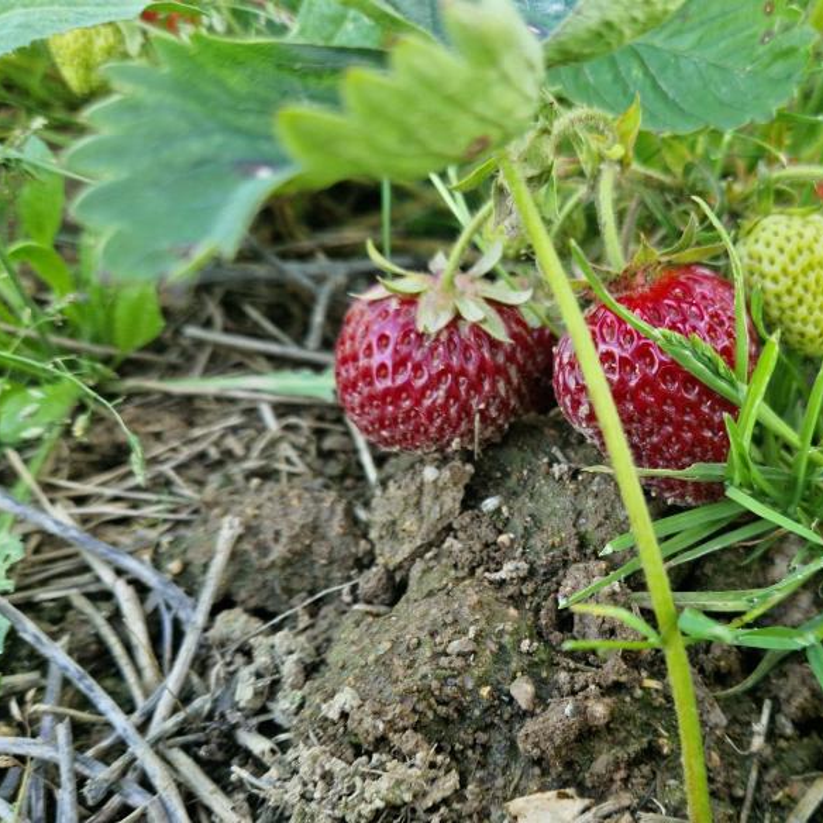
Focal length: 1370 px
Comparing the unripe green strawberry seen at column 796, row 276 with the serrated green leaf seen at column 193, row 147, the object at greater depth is the unripe green strawberry.
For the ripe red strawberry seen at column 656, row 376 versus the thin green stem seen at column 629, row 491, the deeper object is the ripe red strawberry.
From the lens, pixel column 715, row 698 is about 202 mm away.
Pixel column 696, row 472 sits 202 mm from the camera.
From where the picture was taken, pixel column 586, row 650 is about 203 mm away.
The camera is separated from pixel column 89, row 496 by 252 mm.
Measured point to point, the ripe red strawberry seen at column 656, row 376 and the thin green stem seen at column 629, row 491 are 45 mm apart.
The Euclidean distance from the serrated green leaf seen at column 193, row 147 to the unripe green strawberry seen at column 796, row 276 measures 102 mm.
